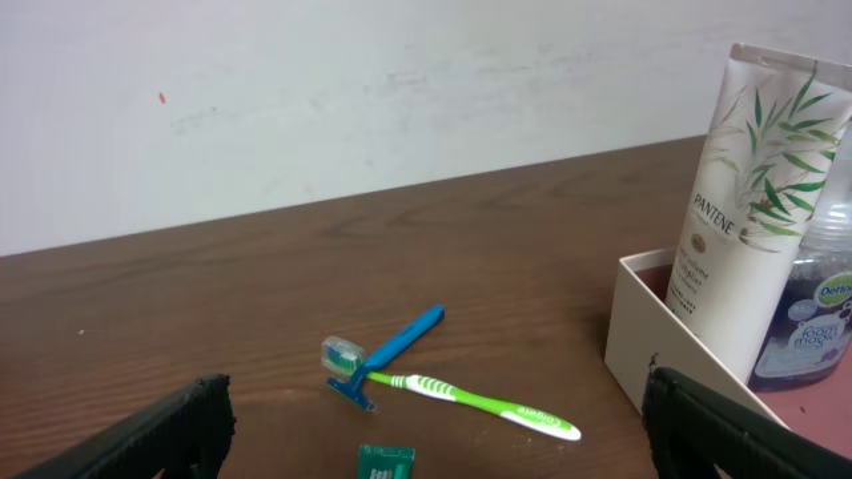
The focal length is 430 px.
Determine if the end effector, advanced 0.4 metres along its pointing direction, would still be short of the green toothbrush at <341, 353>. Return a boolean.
False

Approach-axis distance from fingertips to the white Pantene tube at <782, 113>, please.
10.8 centimetres more.

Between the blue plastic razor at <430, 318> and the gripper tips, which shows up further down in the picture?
In the picture, the gripper tips appear further down.

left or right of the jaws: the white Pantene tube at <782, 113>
Right, judging by the image.

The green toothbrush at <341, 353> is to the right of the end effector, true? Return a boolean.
False

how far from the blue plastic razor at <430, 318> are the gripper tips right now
26.9 centimetres from the fingertips.

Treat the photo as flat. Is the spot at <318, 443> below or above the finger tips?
In the photo, the spot at <318, 443> is below the finger tips.

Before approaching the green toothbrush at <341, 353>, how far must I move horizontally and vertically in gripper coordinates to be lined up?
To center the green toothbrush at <341, 353> on the tool axis, the gripper moves 6.5 centimetres left and 14.3 centimetres down.

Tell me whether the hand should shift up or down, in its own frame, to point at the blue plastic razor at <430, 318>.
You'd move down.

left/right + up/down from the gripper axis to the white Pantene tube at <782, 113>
It's 14.3 centimetres right and 4.2 centimetres up in the gripper's frame.

